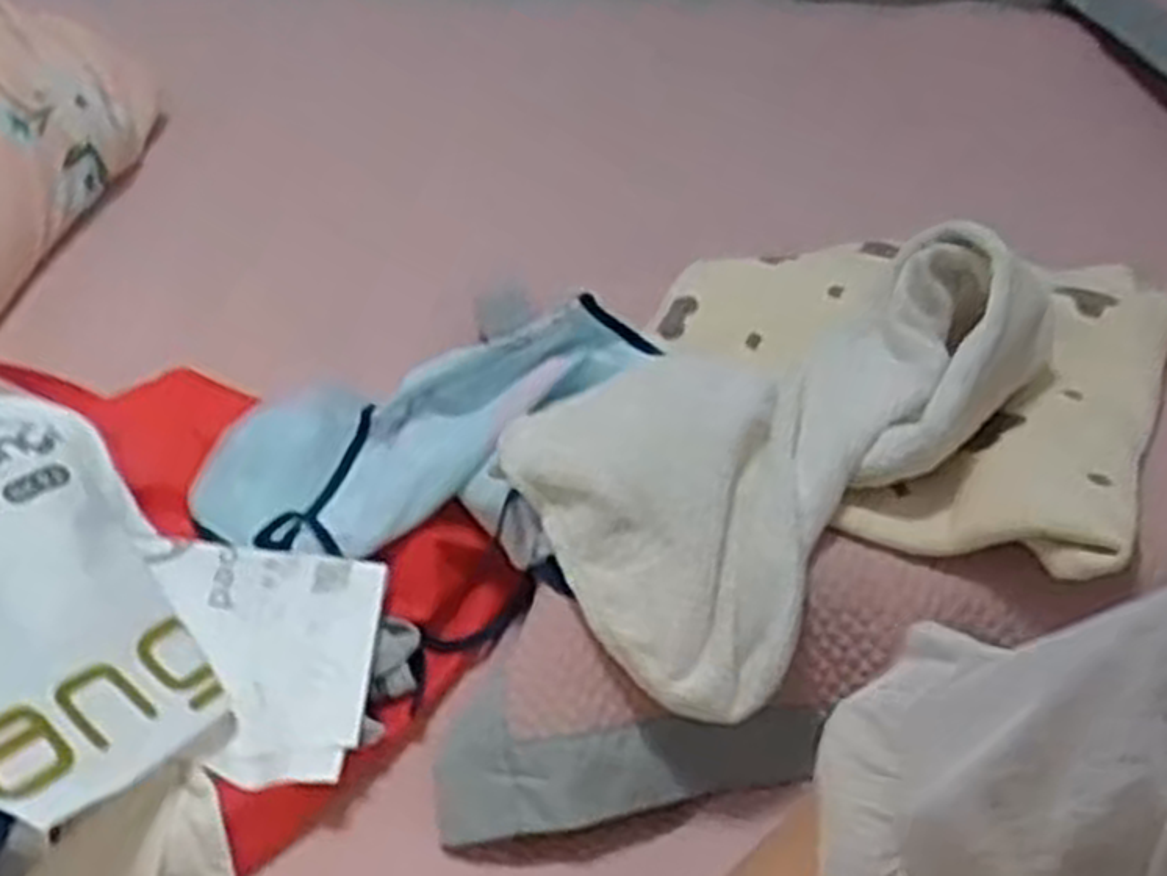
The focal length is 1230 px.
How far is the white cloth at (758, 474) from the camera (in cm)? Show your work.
Opposite edges: (555, 556), (1051, 328)
Real size ≈ 31.6 cm
Apparent size = √((1051 − 555)² + (556 − 328)²) = 546 px
Distance from the camera = focal length × real size ÷ apparent size = 1230 × 31.6 ÷ 546 = 71.2 cm
